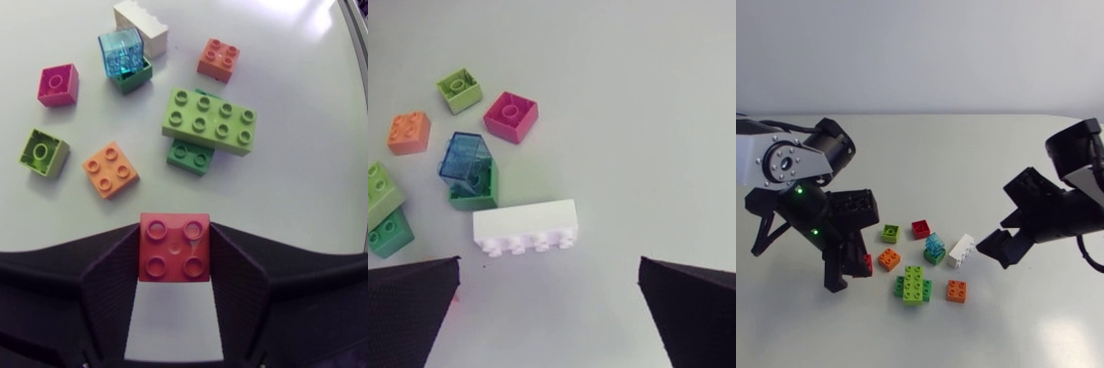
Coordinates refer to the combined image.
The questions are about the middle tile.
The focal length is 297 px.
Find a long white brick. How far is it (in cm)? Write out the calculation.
Position in the image: (527, 225)
Edge pixels: (474, 234), (577, 222)
Apparent span = √((577 − 474)² + (234 − 222)²) = 104 px
Physical span ≈ 6.3 cm
Depth = focal length × physical span ÷ apparent span = 297 × 6.3 ÷ 104 = 18.0 cm
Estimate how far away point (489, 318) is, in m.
0.180
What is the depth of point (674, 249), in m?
0.194
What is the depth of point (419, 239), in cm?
20.4
